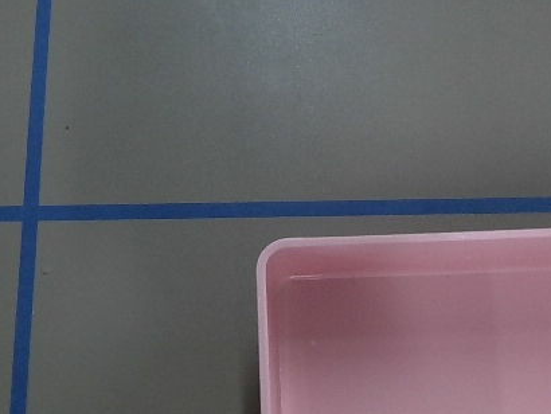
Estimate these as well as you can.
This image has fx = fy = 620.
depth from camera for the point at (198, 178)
15.9 inches
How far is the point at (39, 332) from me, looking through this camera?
15.1 inches
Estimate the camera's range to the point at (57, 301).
15.3 inches
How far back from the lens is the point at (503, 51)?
16.8 inches
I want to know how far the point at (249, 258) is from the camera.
15.5 inches
